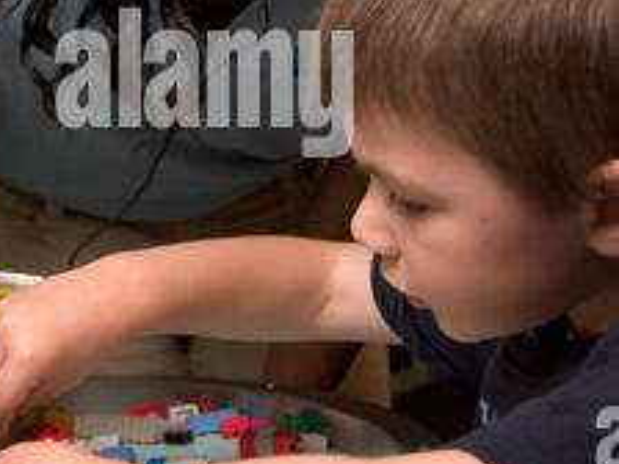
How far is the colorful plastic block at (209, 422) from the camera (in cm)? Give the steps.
Opposite edges: (188, 425), (236, 412)
Real span ~ 2.9 cm
Span in the image = sqrt((236 - 188)**2 + (425 - 412)**2) = 50 px
Focal length ~ 1360 px
Depth = focal length * real span / span in the image = 1360 * 2.9 / 50 = 78.9 cm
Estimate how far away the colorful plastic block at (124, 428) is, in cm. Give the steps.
Opposite edges: (74, 430), (165, 427)
Real span ~ 5.4 cm
Span in the image = sqrt((165 - 74)**2 + (430 - 427)**2) = 91 px
Depth = focal length * real span / span in the image = 1360 * 5.4 / 91 = 80.7 cm
